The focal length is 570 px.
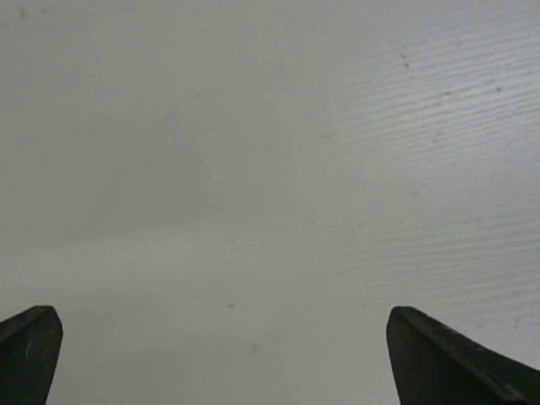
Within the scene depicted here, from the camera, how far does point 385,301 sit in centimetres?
27.5

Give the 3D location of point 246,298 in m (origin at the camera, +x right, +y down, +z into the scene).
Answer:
(-0.012, 0.047, 0.276)

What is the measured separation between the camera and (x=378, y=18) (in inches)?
10.92

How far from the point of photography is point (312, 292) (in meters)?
0.276

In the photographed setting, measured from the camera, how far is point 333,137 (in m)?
0.277

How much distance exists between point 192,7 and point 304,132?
0.080 m

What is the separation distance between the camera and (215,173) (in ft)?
0.908

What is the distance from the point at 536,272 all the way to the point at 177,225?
174mm

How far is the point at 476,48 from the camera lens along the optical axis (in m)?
0.277

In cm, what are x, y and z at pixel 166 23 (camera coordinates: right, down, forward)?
(-5.0, -8.5, 27.8)

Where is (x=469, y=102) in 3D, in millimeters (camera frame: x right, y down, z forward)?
(93, -46, 276)

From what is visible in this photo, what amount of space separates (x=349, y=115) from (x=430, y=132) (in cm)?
3.9

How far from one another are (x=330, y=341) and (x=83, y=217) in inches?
5.39

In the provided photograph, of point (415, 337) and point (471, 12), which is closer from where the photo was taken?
point (415, 337)

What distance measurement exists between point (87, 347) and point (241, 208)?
0.105 meters

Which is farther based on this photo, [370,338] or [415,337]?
[370,338]

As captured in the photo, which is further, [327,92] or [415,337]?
[327,92]

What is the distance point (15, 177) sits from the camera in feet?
0.910

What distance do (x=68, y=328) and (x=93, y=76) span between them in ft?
0.413

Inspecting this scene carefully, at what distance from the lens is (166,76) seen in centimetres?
27.8

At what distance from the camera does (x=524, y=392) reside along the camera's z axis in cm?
8.6
